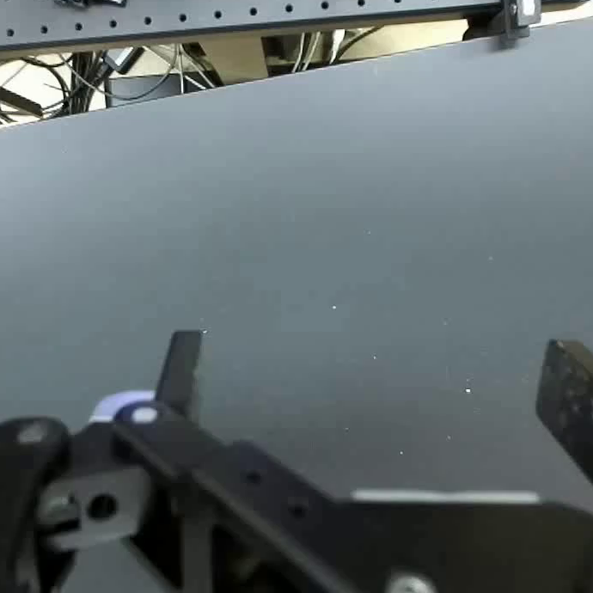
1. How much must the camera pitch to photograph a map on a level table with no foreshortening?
10 deg
